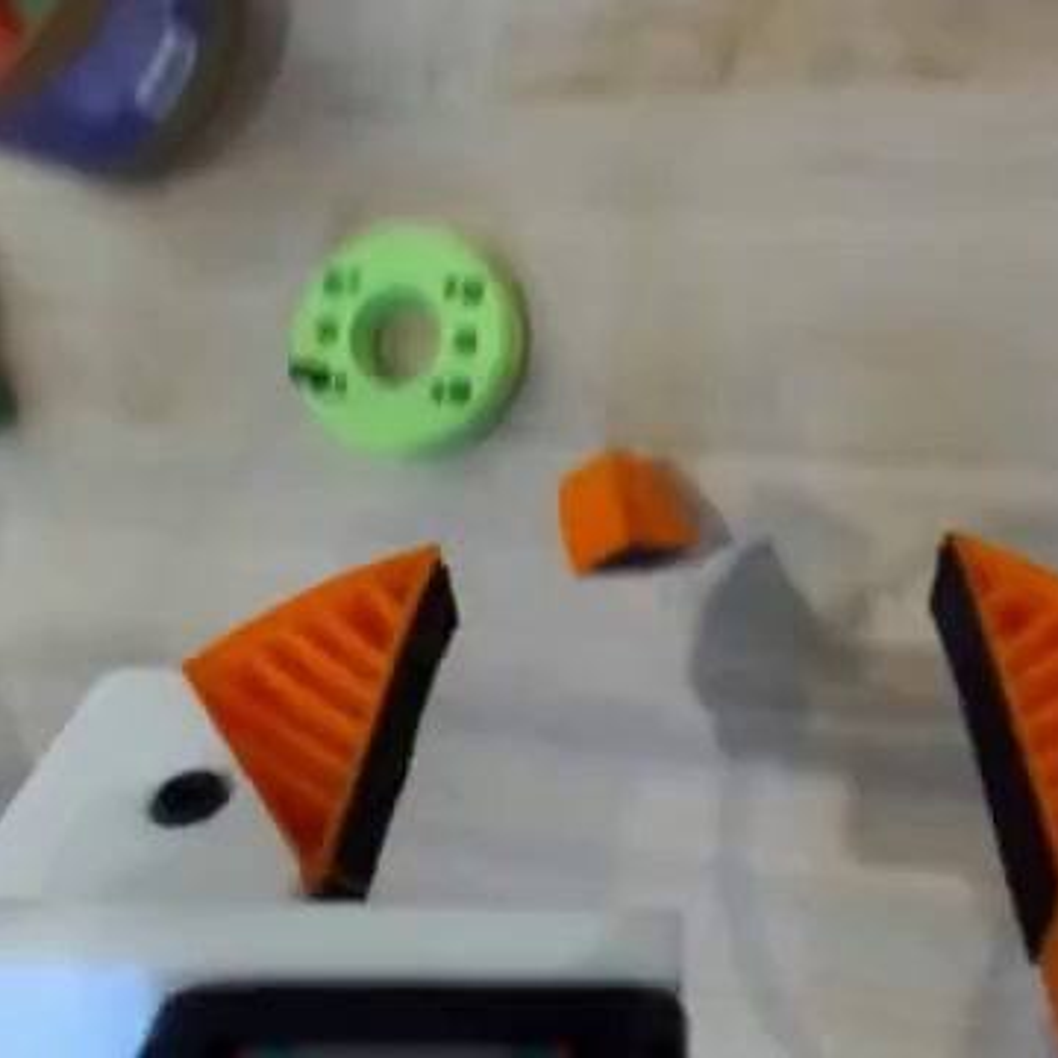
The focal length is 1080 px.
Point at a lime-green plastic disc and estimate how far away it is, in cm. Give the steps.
Location: (407, 268)
Endpoints: (408, 224), (408, 454)
Apparent span = 454 - 224 = 230 px
True span ~ 8.6 cm
Depth = focal length * true span / apparent span = 1080 * 8.6 / 230 = 40.4 cm
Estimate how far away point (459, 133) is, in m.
0.419
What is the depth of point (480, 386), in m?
0.389
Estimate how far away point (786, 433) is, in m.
0.382
